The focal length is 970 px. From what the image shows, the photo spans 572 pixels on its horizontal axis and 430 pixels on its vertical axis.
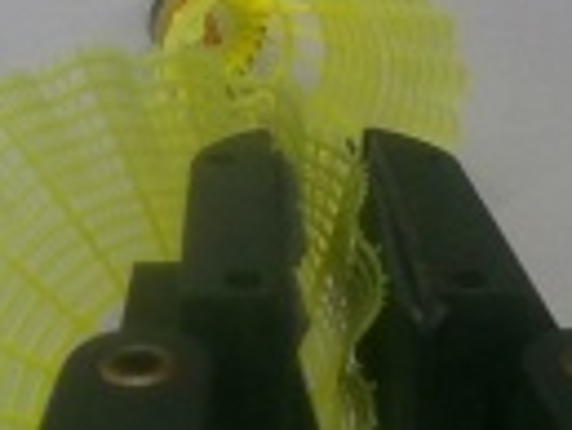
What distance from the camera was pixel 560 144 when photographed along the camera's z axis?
233 millimetres

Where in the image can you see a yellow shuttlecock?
(15,268)

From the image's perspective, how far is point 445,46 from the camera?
0.599ft

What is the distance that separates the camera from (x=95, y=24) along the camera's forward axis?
0.793ft

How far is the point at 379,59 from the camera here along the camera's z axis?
197 mm

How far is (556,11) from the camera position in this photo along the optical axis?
27.0 centimetres

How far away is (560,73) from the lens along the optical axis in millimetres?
252
